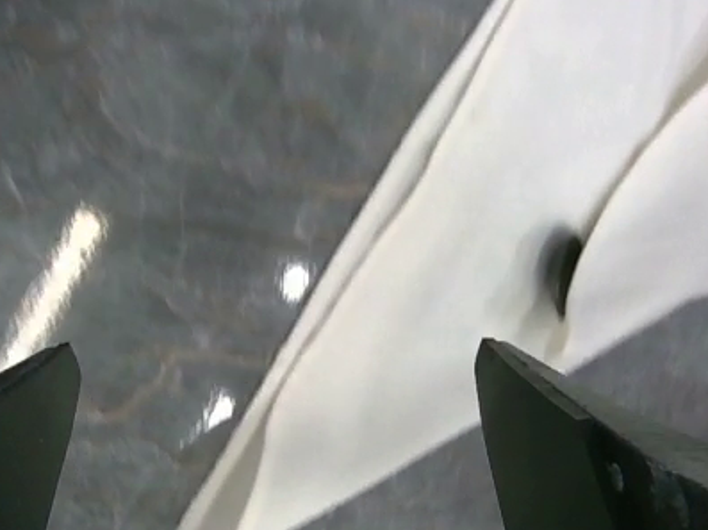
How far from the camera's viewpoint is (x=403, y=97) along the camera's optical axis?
32.4 centimetres

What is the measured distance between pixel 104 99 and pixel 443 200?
0.584 ft

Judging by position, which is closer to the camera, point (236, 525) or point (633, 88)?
point (236, 525)

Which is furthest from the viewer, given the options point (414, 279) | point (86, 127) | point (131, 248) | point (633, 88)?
point (633, 88)

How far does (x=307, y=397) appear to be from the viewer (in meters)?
0.343

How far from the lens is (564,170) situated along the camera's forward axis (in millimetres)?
406

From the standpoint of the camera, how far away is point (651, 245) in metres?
0.483

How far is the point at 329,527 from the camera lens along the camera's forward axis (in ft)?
1.251

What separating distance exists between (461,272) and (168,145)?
181 millimetres

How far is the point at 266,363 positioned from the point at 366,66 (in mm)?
140

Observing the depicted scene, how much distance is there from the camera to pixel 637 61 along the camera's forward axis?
1.361 feet

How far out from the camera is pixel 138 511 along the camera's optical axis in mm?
303

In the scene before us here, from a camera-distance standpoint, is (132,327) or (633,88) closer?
(132,327)

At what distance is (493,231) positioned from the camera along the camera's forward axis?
1.270ft

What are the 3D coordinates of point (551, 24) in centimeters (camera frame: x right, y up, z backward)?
(9.9, 12.1, -36.4)

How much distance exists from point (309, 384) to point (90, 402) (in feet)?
0.356

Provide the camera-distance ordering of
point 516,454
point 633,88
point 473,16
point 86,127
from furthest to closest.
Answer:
1. point 633,88
2. point 473,16
3. point 86,127
4. point 516,454

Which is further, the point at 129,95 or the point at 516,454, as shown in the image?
the point at 129,95

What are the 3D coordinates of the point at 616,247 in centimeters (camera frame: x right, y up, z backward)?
(16.3, 1.1, -45.6)

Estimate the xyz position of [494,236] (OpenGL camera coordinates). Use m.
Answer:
(0.075, 0.015, -0.389)

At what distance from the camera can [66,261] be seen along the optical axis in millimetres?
251

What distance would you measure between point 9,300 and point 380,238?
171mm

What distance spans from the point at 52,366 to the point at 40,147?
5.21 inches
